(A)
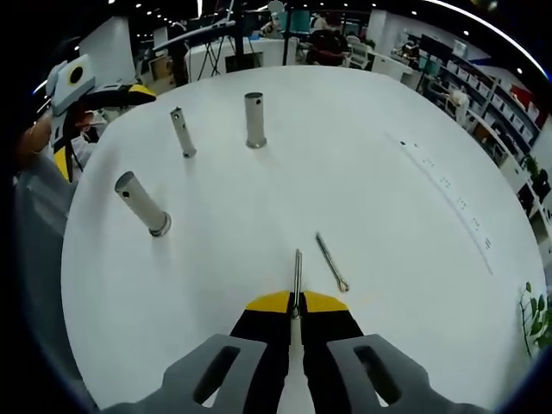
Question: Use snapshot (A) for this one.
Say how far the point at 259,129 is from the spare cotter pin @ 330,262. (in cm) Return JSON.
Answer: {"value_cm": 15.5}

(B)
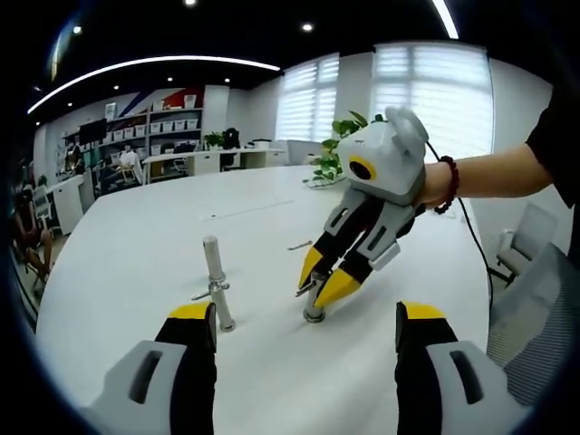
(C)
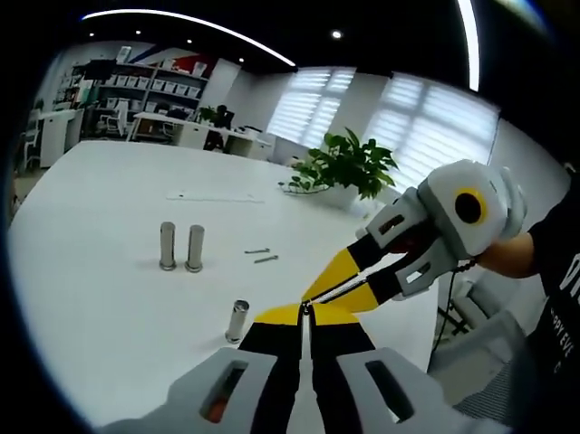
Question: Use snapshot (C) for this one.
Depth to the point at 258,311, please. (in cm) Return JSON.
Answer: {"value_cm": 22.2}

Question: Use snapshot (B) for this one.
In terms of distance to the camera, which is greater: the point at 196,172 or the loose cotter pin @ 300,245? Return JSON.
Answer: {"value": "point at 196,172"}

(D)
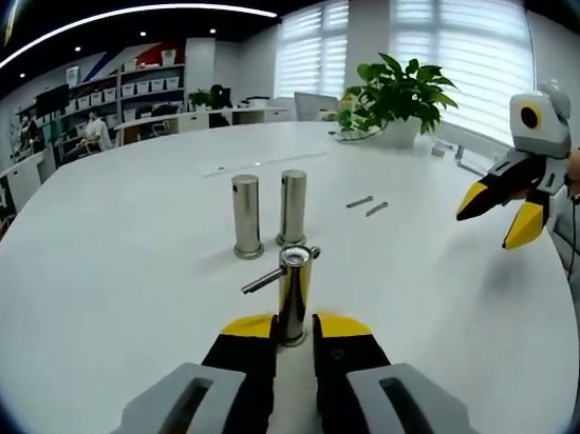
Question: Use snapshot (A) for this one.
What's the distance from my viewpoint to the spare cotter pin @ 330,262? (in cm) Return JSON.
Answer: {"value_cm": 13.5}

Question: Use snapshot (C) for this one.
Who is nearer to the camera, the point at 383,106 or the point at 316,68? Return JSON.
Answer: {"value": "point at 383,106"}

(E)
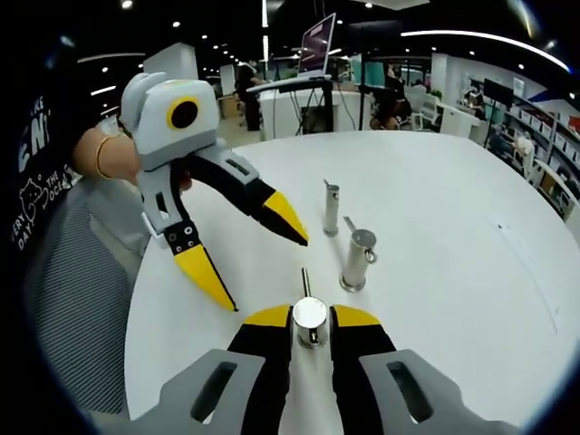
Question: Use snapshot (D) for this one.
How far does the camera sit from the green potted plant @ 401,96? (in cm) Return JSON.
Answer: {"value_cm": 61.1}

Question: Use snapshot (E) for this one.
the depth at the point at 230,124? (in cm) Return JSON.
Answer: {"value_cm": 399.6}

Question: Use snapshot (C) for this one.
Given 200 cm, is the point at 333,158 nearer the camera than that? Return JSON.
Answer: {"value": true}

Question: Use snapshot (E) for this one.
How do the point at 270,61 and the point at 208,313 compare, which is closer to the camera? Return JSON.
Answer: {"value": "point at 208,313"}

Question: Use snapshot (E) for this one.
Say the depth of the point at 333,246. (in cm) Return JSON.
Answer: {"value_cm": 21.4}

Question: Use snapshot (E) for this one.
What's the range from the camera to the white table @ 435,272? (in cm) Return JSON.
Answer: {"value_cm": 17.2}

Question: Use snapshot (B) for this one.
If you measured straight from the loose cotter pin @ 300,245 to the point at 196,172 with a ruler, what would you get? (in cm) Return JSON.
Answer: {"value_cm": 279.9}

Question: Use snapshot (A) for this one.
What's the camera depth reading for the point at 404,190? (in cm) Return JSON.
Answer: {"value_cm": 18.5}

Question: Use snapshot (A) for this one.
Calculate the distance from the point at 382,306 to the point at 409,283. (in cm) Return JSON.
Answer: {"value_cm": 3.6}

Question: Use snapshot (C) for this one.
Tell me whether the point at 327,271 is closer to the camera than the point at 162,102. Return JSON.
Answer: {"value": true}

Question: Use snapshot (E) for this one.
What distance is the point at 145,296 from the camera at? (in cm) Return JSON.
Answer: {"value_cm": 16.5}

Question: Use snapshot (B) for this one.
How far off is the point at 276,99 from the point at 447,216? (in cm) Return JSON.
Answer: {"value_cm": 482.2}

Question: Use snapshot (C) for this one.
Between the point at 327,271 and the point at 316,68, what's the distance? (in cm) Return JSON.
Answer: {"value_cm": 469.9}

